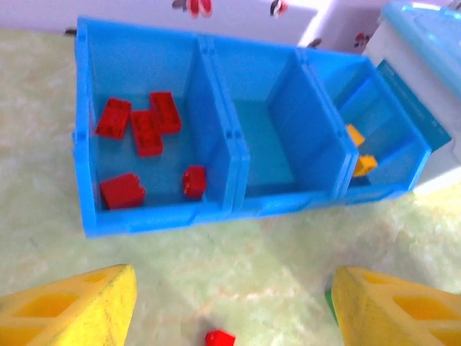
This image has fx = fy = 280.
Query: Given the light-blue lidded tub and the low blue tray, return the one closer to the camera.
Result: The low blue tray.
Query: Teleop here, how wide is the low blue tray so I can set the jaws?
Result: 24.8 cm.
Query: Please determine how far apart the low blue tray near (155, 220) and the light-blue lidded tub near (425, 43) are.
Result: 46.9 cm.
